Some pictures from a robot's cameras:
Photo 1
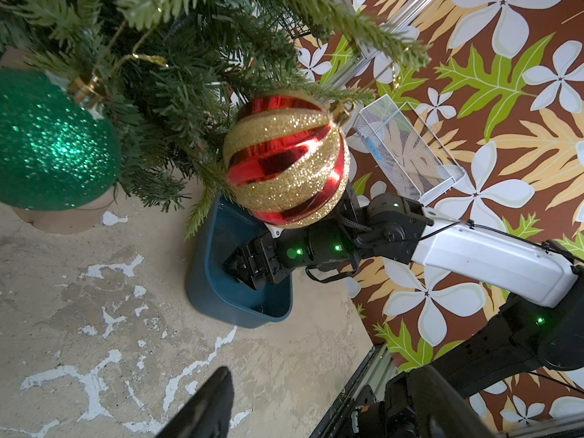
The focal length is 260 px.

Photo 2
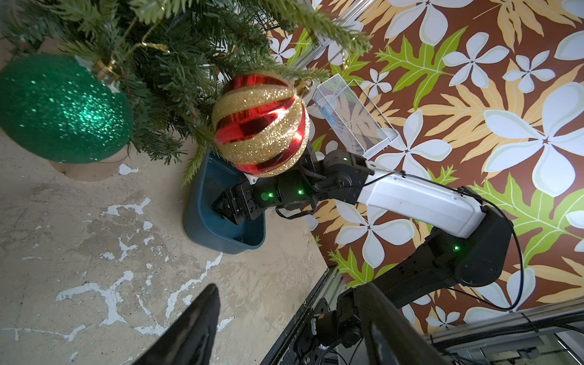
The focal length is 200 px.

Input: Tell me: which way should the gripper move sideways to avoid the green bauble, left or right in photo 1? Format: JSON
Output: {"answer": "right"}
